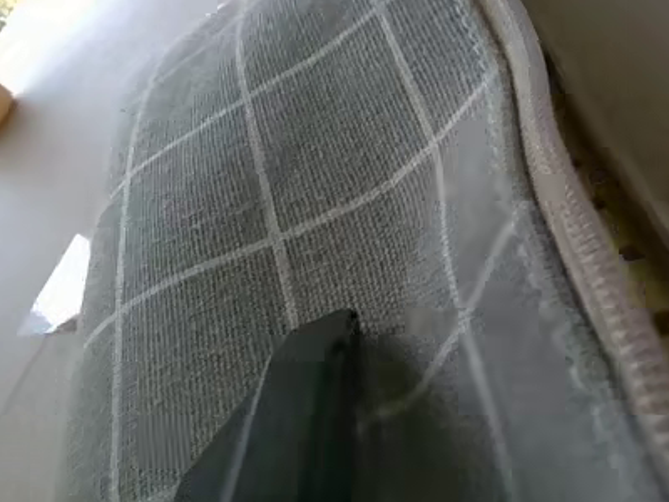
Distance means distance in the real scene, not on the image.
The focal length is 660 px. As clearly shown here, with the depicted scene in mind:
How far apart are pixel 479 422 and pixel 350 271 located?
42 mm

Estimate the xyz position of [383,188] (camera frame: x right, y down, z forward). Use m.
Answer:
(0.009, -0.011, 0.115)

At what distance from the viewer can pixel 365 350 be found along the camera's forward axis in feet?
0.33

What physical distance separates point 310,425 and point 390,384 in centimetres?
2.6

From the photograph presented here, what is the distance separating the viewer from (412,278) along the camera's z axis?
3.93 inches

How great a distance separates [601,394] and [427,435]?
2.7cm

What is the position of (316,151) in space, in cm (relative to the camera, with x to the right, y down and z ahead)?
(-0.3, -1.9, 12.9)

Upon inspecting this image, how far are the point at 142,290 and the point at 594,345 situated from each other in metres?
0.10

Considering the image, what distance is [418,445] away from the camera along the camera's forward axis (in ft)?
0.27

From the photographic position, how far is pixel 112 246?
15.4 cm

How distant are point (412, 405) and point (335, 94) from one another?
0.07m

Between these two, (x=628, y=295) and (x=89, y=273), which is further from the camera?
(x=89, y=273)

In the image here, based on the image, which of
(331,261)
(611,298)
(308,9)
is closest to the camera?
(611,298)

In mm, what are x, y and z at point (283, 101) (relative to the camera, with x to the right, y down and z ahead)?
(-10, -31, 140)

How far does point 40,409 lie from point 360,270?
11.3cm

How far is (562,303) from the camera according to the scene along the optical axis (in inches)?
2.68

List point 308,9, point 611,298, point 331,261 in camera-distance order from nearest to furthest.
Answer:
point 611,298
point 331,261
point 308,9

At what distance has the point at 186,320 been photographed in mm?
124

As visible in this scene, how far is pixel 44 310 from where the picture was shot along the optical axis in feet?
0.72

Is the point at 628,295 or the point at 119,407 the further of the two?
the point at 119,407

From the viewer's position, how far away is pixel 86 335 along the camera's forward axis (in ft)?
0.48

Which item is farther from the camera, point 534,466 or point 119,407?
point 119,407

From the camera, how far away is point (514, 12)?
0.11 metres
